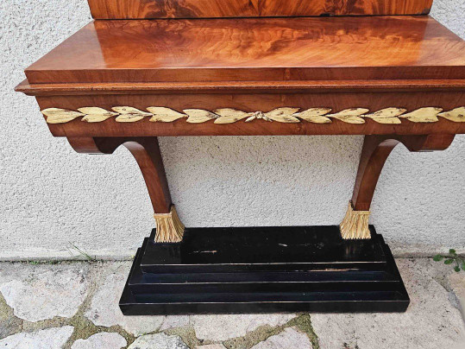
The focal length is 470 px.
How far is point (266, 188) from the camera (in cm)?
124.6
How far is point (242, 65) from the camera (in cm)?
74.3
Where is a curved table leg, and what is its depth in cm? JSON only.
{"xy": [149, 174], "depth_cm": 113.3}
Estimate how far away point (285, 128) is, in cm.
80.6
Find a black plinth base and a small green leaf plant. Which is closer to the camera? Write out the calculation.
Black plinth base: at (264, 272), depth ≈ 123.0 cm
Small green leaf plant: at (454, 259), depth ≈ 139.2 cm
Comparison: 123.0 < 139.2
Closer: black plinth base
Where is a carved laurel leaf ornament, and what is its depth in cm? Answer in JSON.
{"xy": [266, 117], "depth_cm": 79.0}
